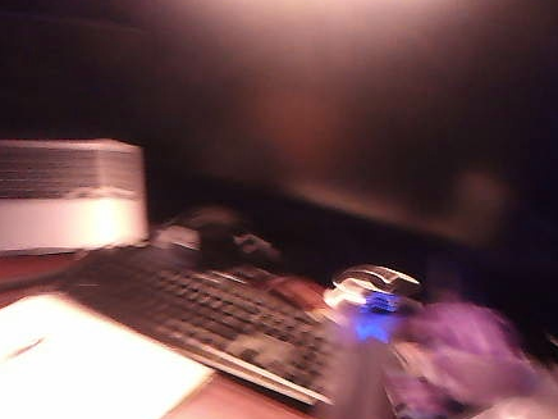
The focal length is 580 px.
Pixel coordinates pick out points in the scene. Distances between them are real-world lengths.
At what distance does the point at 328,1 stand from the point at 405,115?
195 millimetres

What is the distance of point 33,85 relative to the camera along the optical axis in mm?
1027

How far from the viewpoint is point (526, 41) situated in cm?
74.2

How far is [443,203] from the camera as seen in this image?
873mm

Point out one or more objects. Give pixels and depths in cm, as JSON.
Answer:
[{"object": "keyboard", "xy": [215, 314], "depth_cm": 79.4}]

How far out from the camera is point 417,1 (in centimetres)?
76.9

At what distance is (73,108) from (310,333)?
0.605 meters

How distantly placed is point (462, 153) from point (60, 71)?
2.267ft

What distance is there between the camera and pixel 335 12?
2.685ft

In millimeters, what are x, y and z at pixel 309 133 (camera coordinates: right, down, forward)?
(47, -119, 913)

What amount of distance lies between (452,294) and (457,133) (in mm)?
237

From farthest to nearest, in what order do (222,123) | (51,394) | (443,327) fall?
(222,123) > (443,327) > (51,394)

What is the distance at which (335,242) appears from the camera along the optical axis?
3.175 feet

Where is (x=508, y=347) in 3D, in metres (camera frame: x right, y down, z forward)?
(0.272, 0.164, 0.683)

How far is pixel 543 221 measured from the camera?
0.826m

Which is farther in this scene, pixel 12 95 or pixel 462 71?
pixel 12 95

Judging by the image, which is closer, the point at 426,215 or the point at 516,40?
the point at 516,40

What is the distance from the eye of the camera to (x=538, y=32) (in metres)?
0.734
